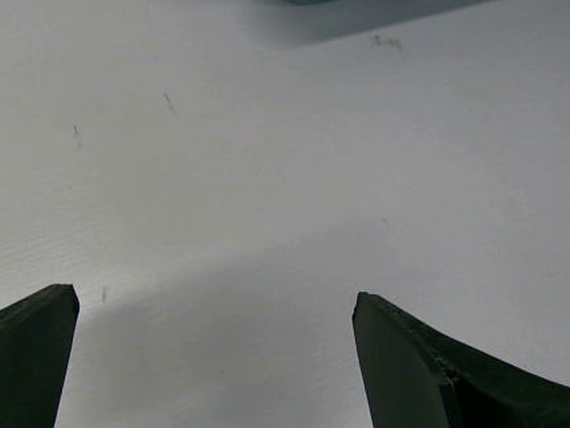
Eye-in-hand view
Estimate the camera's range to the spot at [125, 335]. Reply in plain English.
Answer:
The spot at [125, 335] is at a depth of 0.305 m.
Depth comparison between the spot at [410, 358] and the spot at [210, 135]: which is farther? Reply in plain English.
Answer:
Looking at the spot at [410, 358] and the spot at [210, 135], the one further back is the spot at [210, 135].
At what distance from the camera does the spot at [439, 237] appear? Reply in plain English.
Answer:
The distance between the camera and the spot at [439, 237] comes out to 0.387 m.
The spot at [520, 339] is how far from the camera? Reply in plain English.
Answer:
The photo places the spot at [520, 339] at a depth of 0.389 m.
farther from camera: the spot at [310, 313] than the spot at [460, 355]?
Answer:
yes
